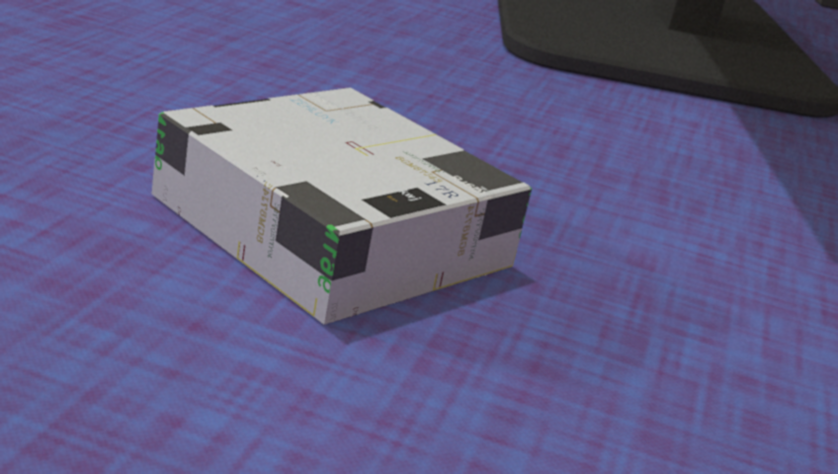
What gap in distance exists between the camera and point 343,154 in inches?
12.76

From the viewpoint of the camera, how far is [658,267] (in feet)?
1.182

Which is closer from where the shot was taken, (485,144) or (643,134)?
(485,144)

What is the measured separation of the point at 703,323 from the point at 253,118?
0.145 metres

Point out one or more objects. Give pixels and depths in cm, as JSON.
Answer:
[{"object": "box", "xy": [337, 198], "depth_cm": 29.6}]

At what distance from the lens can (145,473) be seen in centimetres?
22.8

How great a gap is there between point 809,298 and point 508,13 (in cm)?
26.5

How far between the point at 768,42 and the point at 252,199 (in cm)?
40.7

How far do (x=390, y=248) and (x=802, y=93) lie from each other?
1.043ft

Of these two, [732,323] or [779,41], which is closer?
[732,323]

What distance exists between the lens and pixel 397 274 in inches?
11.91

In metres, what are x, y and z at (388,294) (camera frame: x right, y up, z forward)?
(-0.008, -0.015, 0.304)

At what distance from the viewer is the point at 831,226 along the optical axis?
0.419 metres

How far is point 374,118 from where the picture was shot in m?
0.354

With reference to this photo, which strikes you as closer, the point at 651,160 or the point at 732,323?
the point at 732,323

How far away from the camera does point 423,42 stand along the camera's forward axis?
0.536m

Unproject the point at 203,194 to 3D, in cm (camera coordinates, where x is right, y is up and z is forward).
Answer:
(-6.1, 1.2, 31.9)

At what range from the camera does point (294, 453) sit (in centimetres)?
24.3
